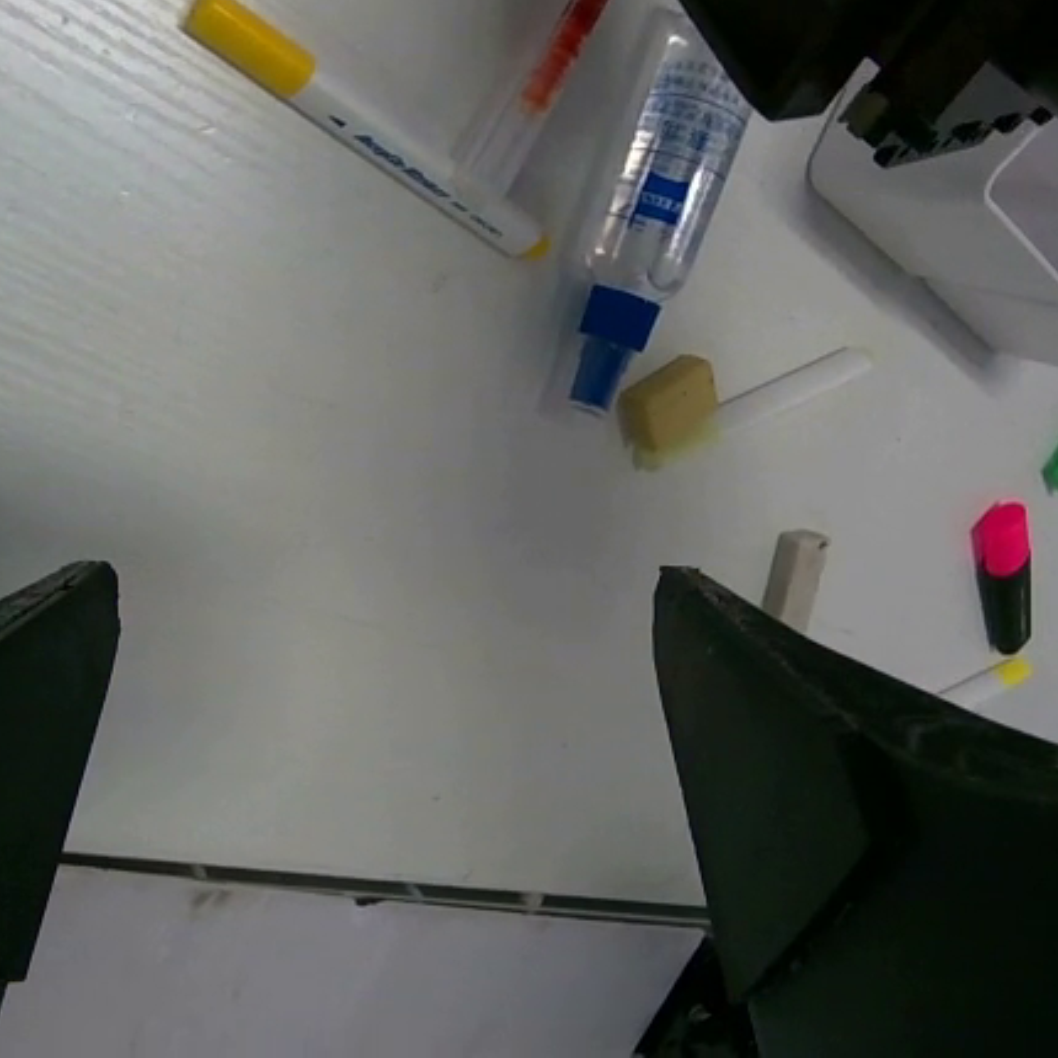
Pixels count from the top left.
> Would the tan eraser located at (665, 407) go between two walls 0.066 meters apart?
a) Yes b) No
a
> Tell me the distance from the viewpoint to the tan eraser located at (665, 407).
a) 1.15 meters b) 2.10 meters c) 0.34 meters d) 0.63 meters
c
